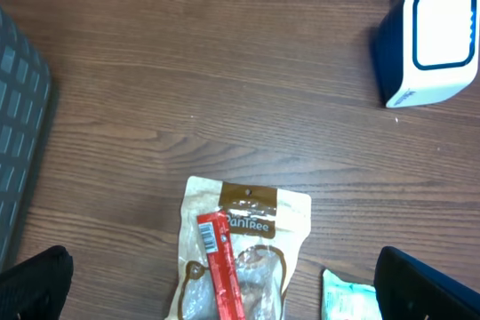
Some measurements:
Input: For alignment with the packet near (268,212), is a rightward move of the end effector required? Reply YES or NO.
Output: YES
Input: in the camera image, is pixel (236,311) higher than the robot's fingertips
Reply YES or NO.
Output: NO
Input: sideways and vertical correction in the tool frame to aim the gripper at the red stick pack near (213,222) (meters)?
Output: left: 0.007 meters and down: 0.133 meters
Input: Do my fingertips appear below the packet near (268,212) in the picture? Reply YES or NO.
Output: YES
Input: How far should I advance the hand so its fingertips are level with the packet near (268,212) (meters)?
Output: 0.210 meters
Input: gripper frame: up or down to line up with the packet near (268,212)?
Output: down
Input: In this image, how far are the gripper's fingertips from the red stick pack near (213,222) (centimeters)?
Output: 23.3 centimeters
